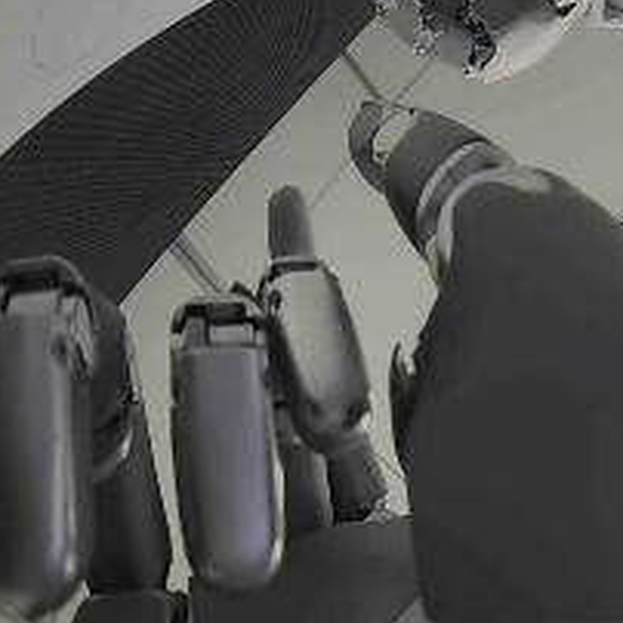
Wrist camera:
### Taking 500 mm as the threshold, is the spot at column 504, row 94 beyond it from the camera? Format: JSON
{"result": true}

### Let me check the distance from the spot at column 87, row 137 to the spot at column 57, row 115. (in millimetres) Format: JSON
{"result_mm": 67}

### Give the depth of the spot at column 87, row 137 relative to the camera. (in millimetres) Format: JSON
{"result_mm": 325}

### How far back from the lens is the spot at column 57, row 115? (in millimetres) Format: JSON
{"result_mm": 259}

